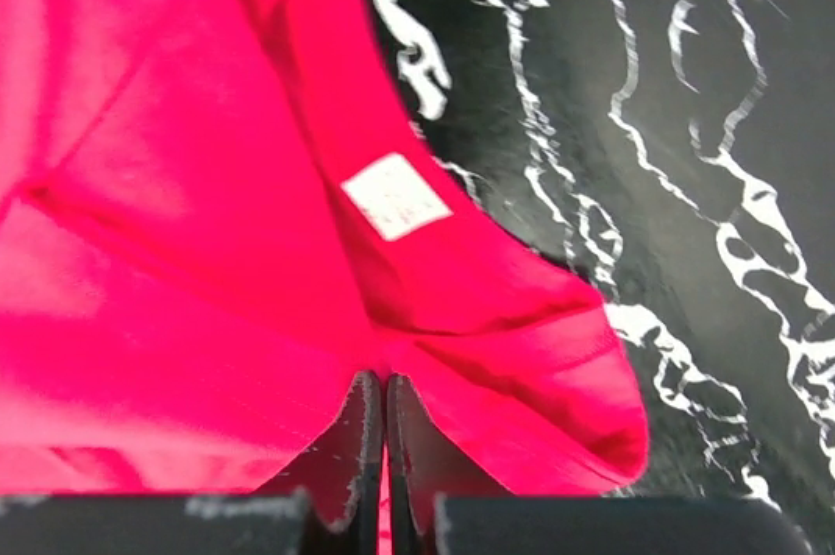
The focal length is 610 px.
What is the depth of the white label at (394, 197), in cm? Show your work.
Physical size ≈ 2.7 cm
Edge pixels: (368, 165), (419, 228)
Size in pixels = √((419 - 368)² + (228 - 165)²) = 81 px
Distance from the camera = focal length × physical size / size in pixels = 610 × 2.7 / 81 = 20.3 cm
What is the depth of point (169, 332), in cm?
21.5
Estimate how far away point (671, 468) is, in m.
0.253
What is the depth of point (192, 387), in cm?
21.7
